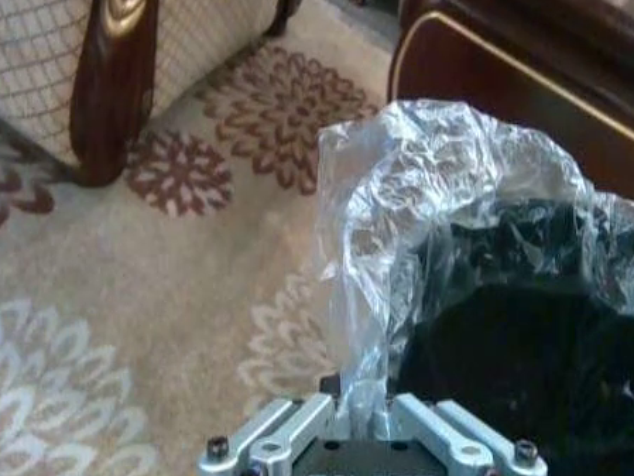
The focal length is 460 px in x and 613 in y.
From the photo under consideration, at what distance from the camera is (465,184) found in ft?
0.65

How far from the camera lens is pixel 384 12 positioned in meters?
1.99

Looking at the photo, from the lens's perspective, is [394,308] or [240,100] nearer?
[394,308]

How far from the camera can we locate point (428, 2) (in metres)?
0.69

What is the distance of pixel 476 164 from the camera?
8.01 inches

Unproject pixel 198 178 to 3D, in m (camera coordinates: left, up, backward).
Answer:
(0.241, 0.092, -0.940)

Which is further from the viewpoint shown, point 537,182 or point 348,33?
point 348,33

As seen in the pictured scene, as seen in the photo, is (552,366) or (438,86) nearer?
(552,366)

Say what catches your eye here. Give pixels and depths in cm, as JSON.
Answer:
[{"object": "trash bin", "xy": [579, 358], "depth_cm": 21.6}]

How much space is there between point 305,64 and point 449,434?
1341 mm

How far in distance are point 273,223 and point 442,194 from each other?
0.76m

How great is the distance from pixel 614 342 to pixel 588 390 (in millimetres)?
22

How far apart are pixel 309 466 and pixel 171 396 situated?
22.04 inches

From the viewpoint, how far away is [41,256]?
0.71 metres

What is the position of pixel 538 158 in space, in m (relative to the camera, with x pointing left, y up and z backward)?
(-0.105, 0.028, -0.212)

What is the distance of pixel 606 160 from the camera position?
680 millimetres

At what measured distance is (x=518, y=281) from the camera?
0.21 metres

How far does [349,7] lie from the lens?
1854 millimetres
